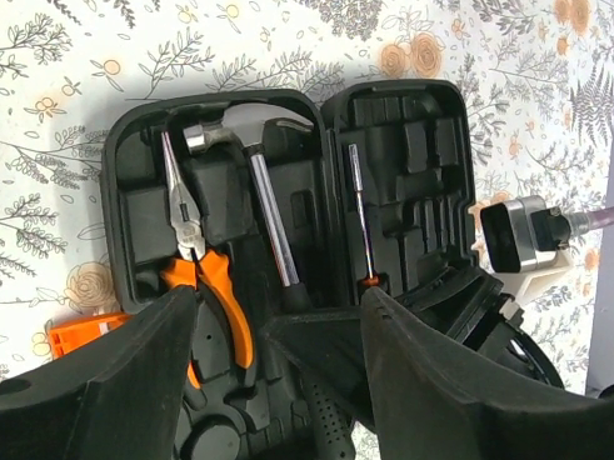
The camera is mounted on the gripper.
(1) Which way across the photo must the tool case seen at [244, 435] be dragged so that it reaches the screwdriver seen at [355, 185]? Answer right or left.
Solution: Right.
(2) Which direction on screen, down or up, brings the tool case seen at [244, 435] to the screwdriver seen at [355, 185]?
Solution: Up.
